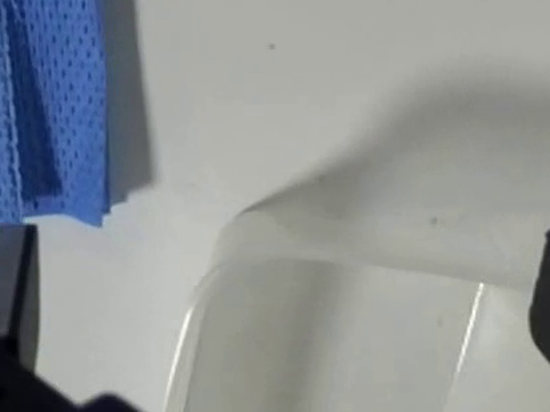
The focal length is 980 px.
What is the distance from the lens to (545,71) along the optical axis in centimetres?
29.5

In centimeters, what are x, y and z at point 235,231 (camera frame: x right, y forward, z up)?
(-1.3, 30.4, -0.8)

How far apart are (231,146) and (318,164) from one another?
2.7 centimetres

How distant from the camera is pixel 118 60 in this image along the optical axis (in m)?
0.28

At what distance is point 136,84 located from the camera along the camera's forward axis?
281mm

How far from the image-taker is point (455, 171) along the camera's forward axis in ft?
1.00

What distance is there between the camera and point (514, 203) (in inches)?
12.27

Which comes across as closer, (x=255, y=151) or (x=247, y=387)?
(x=255, y=151)

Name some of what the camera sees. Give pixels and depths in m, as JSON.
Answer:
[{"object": "bowl", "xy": [358, 363], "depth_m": 0.329}]

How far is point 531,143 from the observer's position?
0.30m

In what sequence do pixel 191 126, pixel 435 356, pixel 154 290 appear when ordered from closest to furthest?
pixel 191 126 < pixel 154 290 < pixel 435 356

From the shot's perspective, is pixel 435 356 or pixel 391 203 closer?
pixel 391 203

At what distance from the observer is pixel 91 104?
0.27m

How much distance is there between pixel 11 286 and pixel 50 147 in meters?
0.16

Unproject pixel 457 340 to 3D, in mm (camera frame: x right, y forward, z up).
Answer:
(57, 329, -43)

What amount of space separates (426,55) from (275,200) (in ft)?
0.20

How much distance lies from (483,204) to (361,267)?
1.63 inches

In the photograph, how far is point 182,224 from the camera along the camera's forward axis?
0.987 ft
